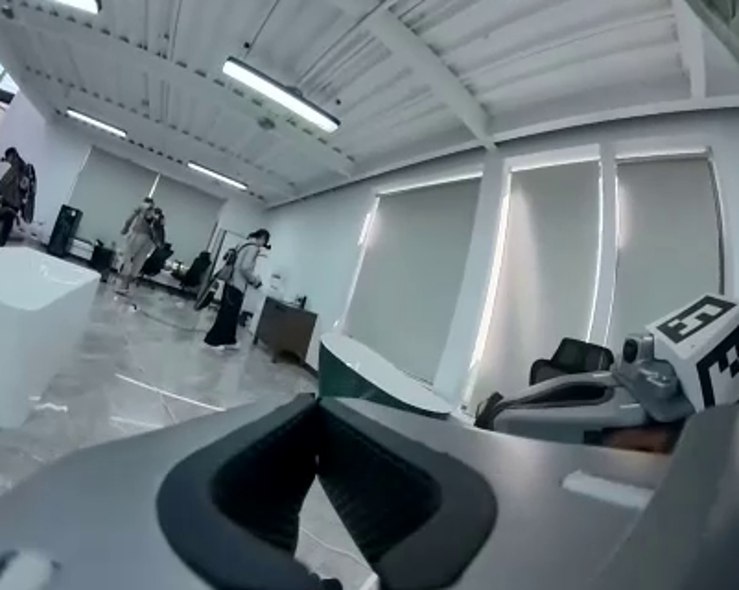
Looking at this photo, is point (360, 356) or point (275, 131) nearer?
point (360, 356)

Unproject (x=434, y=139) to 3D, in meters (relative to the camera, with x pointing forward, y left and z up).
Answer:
(2.696, -0.735, 1.621)

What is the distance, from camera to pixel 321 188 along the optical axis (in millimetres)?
4307

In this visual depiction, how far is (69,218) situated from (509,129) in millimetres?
6527

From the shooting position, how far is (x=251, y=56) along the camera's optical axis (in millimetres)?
1874

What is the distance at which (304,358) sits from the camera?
380.6 centimetres

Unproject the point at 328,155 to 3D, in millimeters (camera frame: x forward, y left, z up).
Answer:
(3356, 491, 1837)

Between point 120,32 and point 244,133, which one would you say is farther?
point 244,133

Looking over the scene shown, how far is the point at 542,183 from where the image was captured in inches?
85.88

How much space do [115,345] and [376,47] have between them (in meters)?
3.33

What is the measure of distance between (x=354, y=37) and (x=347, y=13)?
407 millimetres

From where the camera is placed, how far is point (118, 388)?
1322mm

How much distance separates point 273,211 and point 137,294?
3081 mm

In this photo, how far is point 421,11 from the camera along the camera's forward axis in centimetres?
134.0

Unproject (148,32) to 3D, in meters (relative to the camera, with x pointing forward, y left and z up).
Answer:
(1.431, 2.039, 2.559)

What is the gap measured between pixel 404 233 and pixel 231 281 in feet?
6.76

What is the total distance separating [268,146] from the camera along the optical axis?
365.6 cm

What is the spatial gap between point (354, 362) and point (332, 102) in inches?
100.64

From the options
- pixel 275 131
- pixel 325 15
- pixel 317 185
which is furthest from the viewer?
pixel 317 185

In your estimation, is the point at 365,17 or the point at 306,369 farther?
the point at 306,369

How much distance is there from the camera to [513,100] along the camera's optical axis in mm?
1960

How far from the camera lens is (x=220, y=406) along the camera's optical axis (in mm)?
1788

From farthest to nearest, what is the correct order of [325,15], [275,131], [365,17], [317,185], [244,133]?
[317,185]
[244,133]
[275,131]
[325,15]
[365,17]
